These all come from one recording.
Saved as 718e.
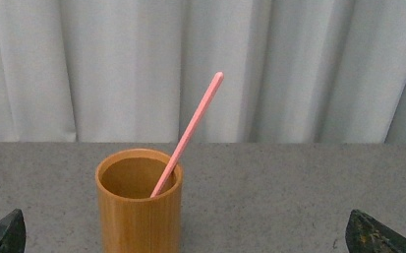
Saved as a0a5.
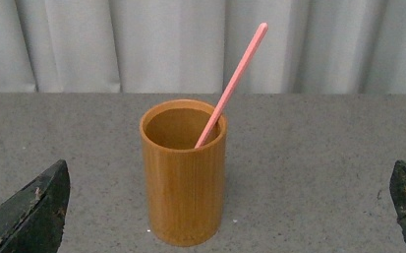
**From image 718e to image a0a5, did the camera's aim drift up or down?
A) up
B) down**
B)

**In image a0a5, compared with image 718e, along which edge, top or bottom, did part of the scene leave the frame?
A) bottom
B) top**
B)

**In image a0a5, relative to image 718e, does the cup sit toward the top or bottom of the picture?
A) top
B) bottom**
A)

